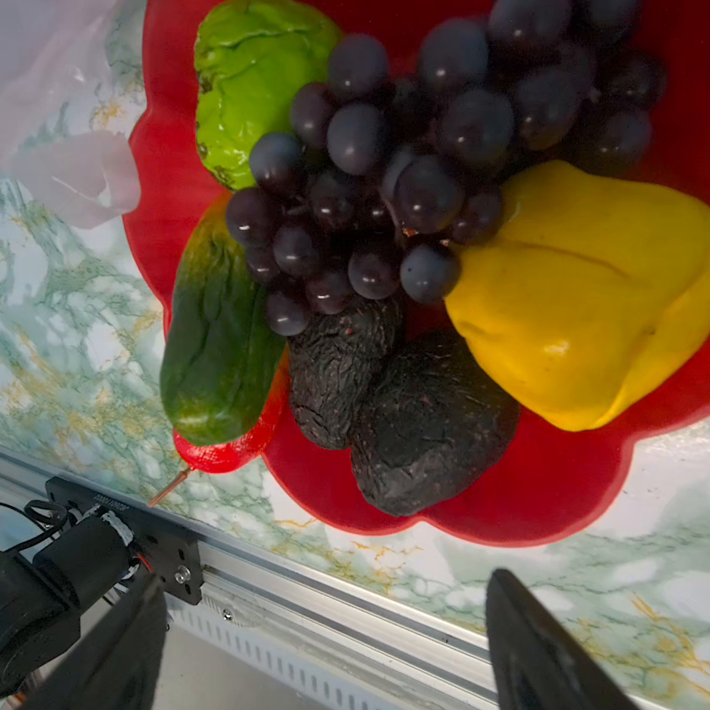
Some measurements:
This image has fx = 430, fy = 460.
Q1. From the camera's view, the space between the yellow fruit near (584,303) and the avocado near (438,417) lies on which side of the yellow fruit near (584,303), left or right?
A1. left

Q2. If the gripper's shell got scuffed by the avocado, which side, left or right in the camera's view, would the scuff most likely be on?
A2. right

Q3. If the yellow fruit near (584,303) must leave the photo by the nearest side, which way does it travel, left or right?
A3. right

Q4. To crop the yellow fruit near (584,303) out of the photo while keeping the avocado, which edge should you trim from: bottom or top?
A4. top

